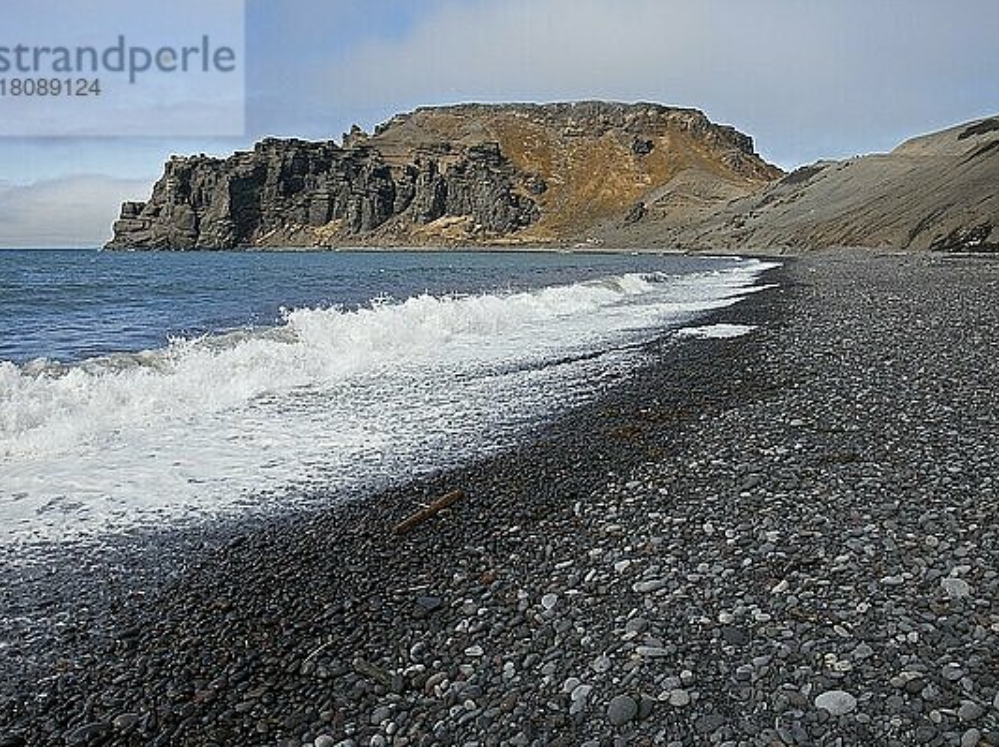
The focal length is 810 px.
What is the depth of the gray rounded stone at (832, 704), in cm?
390.2
